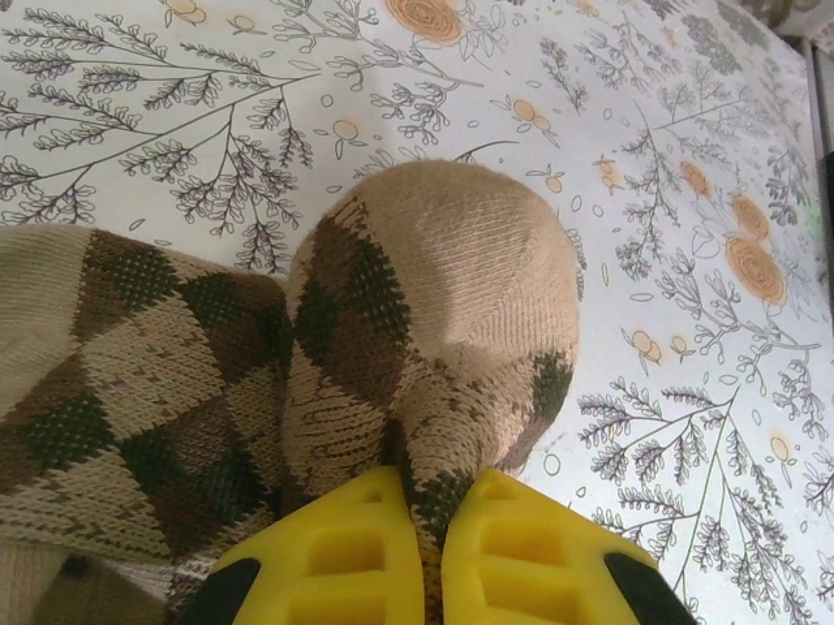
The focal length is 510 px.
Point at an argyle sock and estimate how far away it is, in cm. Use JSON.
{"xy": [430, 300], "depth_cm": 8.5}
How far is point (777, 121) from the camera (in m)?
0.357
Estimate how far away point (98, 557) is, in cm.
8.2
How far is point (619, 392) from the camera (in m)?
0.173
